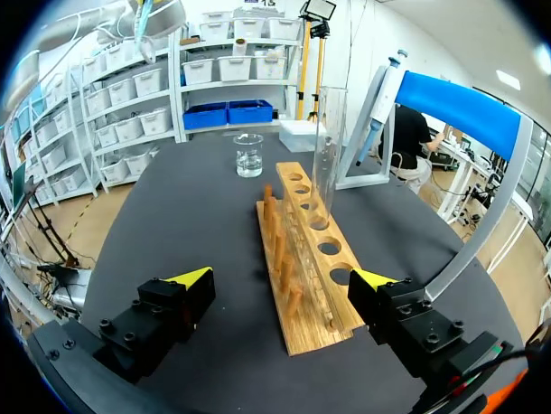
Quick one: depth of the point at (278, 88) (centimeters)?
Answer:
It's about 197.2 centimeters away.
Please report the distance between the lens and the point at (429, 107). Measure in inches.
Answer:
6.9 inches from the camera.
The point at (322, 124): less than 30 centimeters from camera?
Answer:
yes
